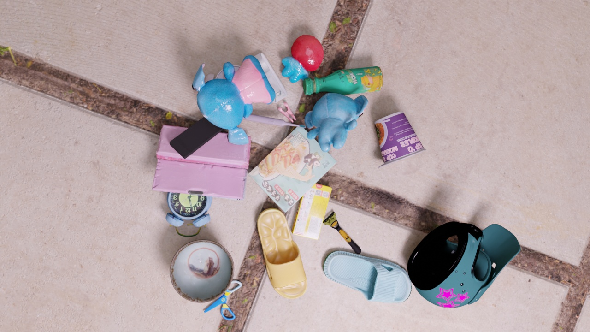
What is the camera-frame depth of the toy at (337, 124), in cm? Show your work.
Edges: (360, 95), (323, 151)
Real span parallel to the image plane ≈ 17.4 cm
Apparent span = √((360 − 323)² + (151 − 95)²) = 67 px
Focal length ≈ 420 px
Depth = focal length × real span / apparent span = 420 × 17.4 / 67 = 109.1 cm
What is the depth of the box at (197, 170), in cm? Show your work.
Edges: (155, 155), (248, 167)
Real span parallel to the image plane ≈ 23.7 cm
Apparent span = √((248 − 155)² + (167 − 155)²) = 94 px
Depth = focal length × real span / apparent span = 420 × 23.7 / 94 = 105.9 cm
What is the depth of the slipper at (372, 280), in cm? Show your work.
Edges: (323, 268), (411, 287)
Real span parallel to the image plane ≈ 25.4 cm
Apparent span = √((411 − 323)² + (287 − 268)²) = 90 px
Depth = focal length × real span / apparent span = 420 × 25.4 / 90 = 118.5 cm
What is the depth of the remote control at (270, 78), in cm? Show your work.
Edges: (260, 52), (280, 100)
Real span parallel to the image plane ≈ 13.8 cm
Apparent span = √((280 − 260)² + (100 − 52)²) = 52 px
Depth = focal length × real span / apparent span = 420 × 13.8 / 52 = 111.5 cm
